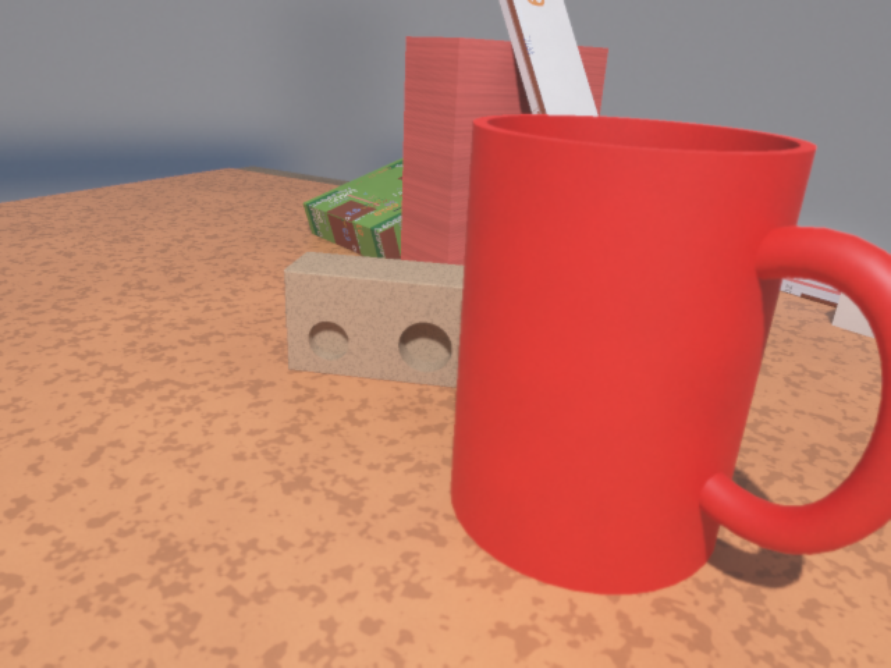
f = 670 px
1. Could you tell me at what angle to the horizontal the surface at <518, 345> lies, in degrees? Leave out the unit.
90
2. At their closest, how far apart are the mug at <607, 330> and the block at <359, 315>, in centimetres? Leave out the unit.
3
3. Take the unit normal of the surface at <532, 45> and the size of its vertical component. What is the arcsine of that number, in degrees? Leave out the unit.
32
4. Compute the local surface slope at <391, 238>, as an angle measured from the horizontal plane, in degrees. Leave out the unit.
90
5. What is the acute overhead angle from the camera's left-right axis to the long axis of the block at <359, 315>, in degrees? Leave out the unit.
8
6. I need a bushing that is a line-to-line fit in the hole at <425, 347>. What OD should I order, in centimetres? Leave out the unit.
2
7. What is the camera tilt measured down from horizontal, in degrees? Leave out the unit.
23
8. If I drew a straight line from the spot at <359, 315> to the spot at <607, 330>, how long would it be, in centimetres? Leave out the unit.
13
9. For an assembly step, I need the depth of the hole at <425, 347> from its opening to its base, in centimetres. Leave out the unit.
1
